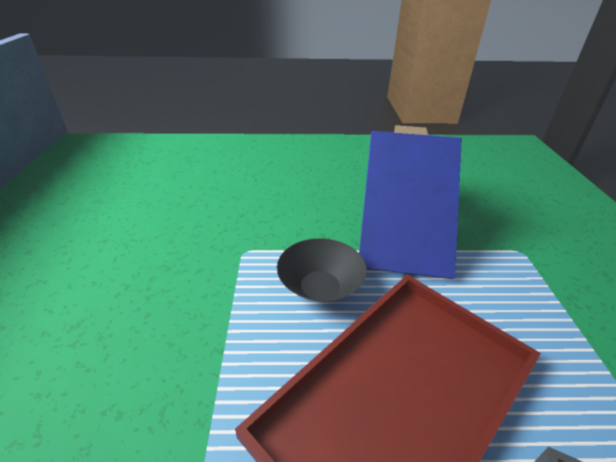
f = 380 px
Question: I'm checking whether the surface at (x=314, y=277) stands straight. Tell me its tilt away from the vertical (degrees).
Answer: 89

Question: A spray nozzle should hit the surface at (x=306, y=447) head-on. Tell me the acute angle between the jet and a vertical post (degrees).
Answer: 0

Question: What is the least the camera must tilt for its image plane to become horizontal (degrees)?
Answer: 52

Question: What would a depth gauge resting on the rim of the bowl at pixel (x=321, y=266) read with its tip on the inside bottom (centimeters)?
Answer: 4

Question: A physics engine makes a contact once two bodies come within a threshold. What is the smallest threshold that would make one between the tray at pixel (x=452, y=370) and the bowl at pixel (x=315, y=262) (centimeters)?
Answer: 3

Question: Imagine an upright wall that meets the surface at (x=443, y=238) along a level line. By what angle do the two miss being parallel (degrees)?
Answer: 50

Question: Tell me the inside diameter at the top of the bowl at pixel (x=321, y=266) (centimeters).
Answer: 12

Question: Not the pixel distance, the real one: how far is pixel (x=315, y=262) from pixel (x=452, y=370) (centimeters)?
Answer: 22

